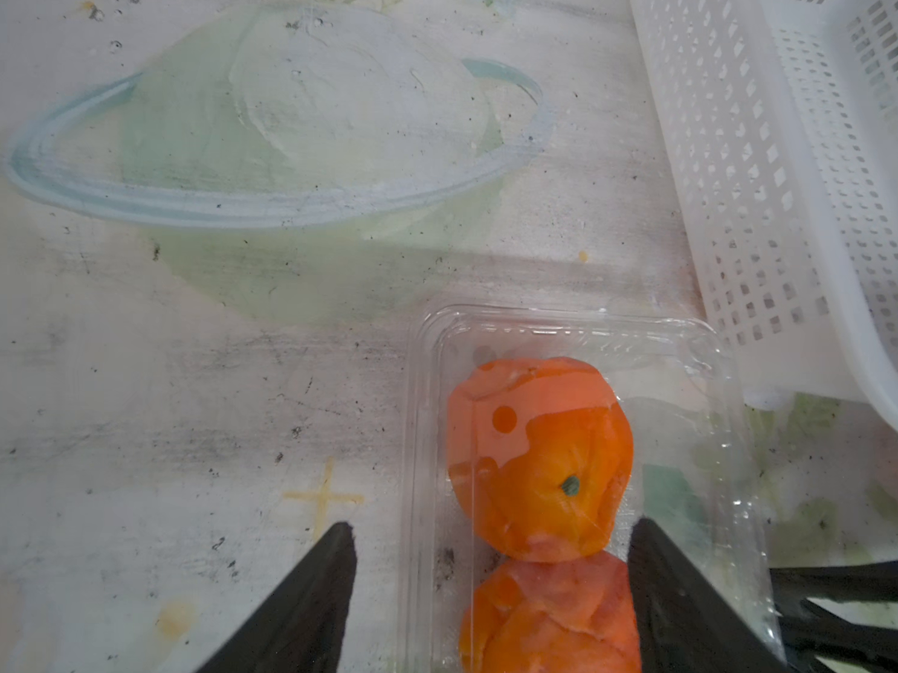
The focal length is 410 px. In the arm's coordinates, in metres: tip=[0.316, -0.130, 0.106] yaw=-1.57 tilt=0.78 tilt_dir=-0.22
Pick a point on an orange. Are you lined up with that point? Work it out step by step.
Orange: pixel (539, 450)
Going straight down, the gripper lands at: (463, 509)
Offset right in the image ≈ 0.024 m
Offset up in the image ≈ 0.020 m
Image right, in the arm's axes = (cos(yaw), sin(yaw)) = (cos(-1.57), sin(-1.57)) = (0.001, -1.000)
Image up, in the arm's axes = (-sin(yaw), cos(yaw)) = (1.000, 0.001)
Move = offset right * image right + offset up * image up = 0.024 * (0.001, -1.000) + 0.020 * (1.000, 0.001) = (0.020, -0.024) m
Goal = tip + move = (0.316, -0.130) + (0.020, -0.024) = (0.336, -0.154) m
Distance to move = sqrt(0.020^2 + (-0.024)^2) = 0.031 m
Lined up (within 0.02 m)? 0.031 >= 0.02, so no
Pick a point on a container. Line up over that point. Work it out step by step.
Container: pixel (665, 367)
Going straight down, the gripper lands at: (463, 509)
Offset right in the image ≈ 0.117 m
Offset up in the image ≈ 0.061 m
Image right, in the arm's axes = (cos(yaw), sin(yaw)) = (cos(-1.57), sin(-1.57)) = (0.001, -1.000)
Image up, in the arm's axes = (-sin(yaw), cos(yaw)) = (1.000, 0.001)
Move = offset right * image right + offset up * image up = 0.117 * (0.001, -1.000) + 0.061 * (1.000, 0.001) = (0.061, -0.117) m
Goal = tip + move = (0.316, -0.130) + (0.061, -0.117) = (0.377, -0.247) m
Distance to move = sqrt(0.061^2 + (-0.117)^2) = 0.132 m
Lined up already (within 0.02 m)? 0.132 >= 0.02, so no
